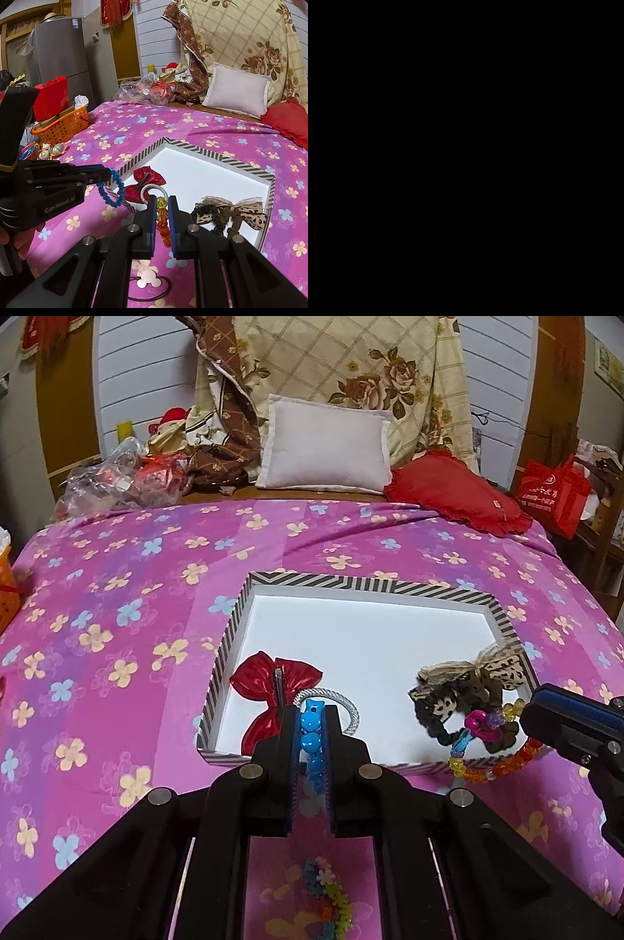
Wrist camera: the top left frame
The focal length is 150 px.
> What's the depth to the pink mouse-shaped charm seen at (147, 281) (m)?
0.15 m, roughly.
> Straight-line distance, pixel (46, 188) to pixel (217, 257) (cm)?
Roughly 13 cm.
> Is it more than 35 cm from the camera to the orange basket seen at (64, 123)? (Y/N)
Y.
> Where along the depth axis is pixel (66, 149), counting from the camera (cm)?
52 cm from the camera.
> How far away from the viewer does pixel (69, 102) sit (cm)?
66 cm.
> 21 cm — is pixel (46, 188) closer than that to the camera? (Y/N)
Y.
